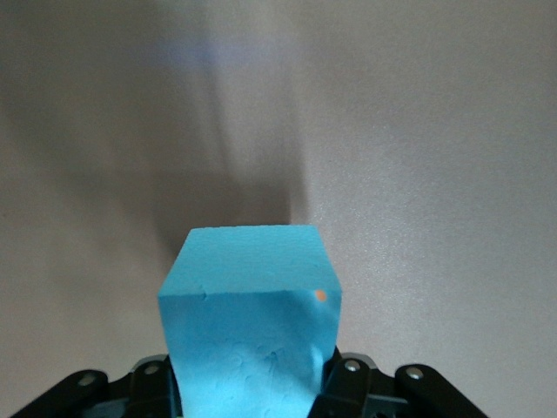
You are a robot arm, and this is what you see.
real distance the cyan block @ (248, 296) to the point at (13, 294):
0.186 m
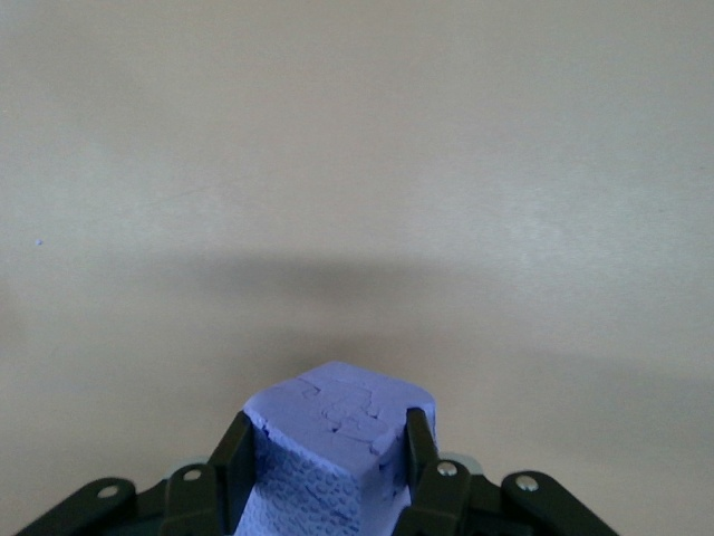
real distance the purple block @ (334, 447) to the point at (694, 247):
0.289 m
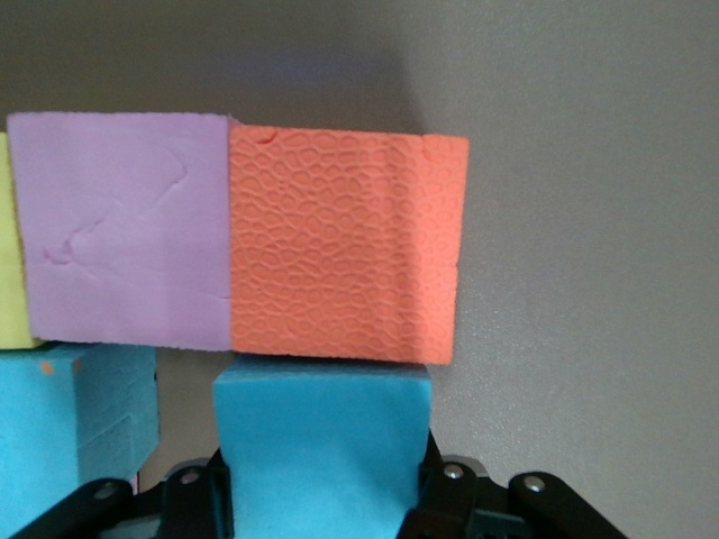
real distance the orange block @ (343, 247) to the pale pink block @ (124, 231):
0.059 m
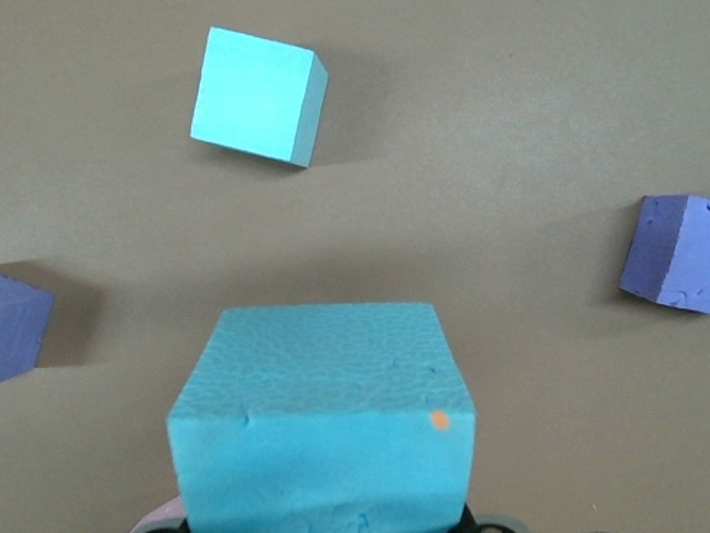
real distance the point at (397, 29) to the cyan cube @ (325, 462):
0.313 m
